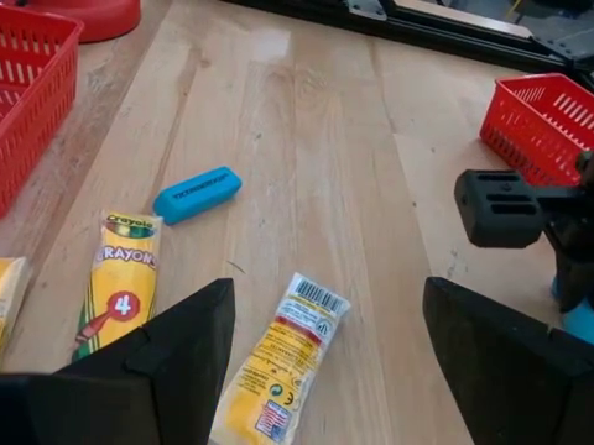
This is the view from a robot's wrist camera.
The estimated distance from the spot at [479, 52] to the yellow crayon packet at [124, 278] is 54.4 cm.
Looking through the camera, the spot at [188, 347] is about 7.1 cm away.
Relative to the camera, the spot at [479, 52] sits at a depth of 54.2 cm.
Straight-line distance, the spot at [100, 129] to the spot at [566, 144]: 37.1 cm.
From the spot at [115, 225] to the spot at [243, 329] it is 8.7 cm.
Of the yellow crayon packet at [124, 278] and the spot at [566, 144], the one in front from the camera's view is the yellow crayon packet at [124, 278].
